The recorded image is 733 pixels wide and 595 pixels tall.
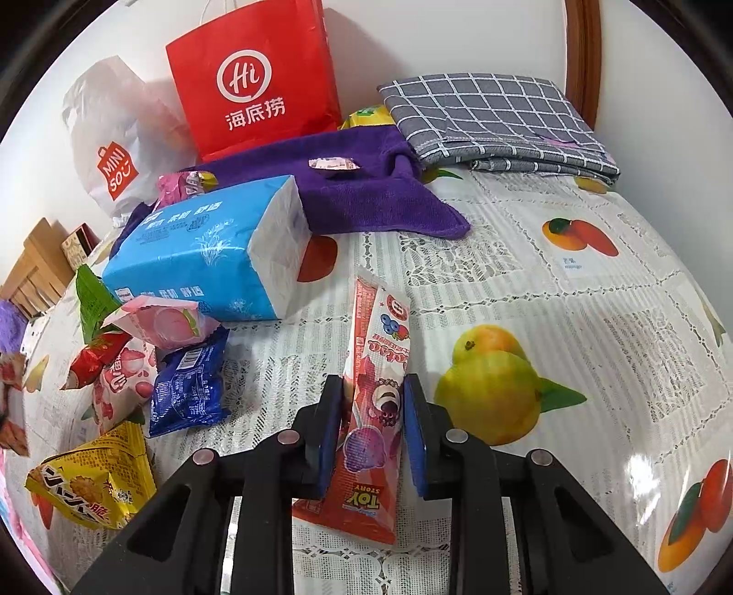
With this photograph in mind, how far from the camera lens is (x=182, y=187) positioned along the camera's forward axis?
239 mm

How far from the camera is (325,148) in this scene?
33.6 cm

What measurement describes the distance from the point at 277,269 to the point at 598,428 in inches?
7.63

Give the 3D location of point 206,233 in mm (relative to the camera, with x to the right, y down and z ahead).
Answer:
(-92, -44, 134)

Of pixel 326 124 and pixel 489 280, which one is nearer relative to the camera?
pixel 489 280

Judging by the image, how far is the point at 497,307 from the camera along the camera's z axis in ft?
0.498

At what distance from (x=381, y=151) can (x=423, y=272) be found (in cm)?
19.6

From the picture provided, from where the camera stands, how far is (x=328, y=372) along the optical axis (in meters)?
0.138

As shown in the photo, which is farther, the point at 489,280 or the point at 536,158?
the point at 536,158

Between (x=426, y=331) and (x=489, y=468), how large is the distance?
3.64 inches

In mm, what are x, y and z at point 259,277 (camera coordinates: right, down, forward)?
(-59, -18, 141)

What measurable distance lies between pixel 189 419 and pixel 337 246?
15.3 centimetres

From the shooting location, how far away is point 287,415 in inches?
4.88

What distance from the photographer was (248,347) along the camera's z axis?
0.154 m

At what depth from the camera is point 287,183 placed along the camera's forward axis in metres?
0.170

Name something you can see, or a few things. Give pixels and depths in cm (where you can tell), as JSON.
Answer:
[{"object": "yellow bag", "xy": [92, 490]}, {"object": "purple towel", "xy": [367, 202], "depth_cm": 19.7}, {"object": "folded grey checked cloth", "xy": [495, 119], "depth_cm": 30.6}, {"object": "blue tissue pack", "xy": [206, 256], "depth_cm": 13.0}, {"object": "dark blue packet", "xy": [188, 394], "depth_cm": 11.1}]

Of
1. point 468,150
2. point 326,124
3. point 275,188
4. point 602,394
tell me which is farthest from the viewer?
point 326,124

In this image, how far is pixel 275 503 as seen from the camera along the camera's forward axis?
0.051 m
